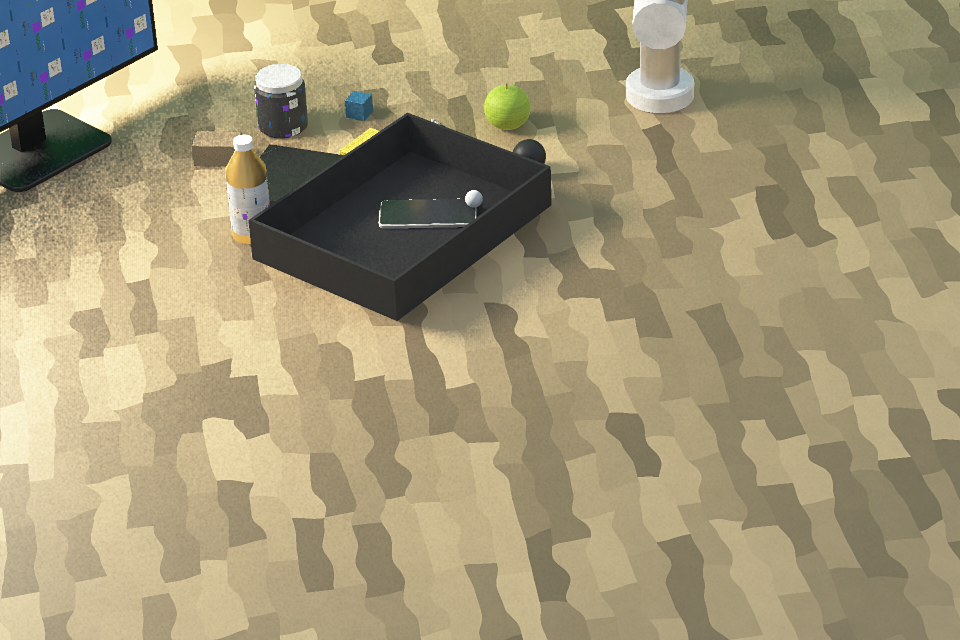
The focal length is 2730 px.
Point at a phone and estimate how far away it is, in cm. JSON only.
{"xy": [425, 213], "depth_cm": 444.8}
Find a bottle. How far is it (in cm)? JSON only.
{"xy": [245, 187], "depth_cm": 435.1}
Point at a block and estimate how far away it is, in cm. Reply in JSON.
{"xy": [359, 105], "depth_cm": 469.8}
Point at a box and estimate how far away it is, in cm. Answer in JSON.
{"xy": [213, 148], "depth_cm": 459.0}
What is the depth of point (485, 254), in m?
4.36
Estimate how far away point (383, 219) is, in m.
4.44
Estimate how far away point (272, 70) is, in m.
4.66
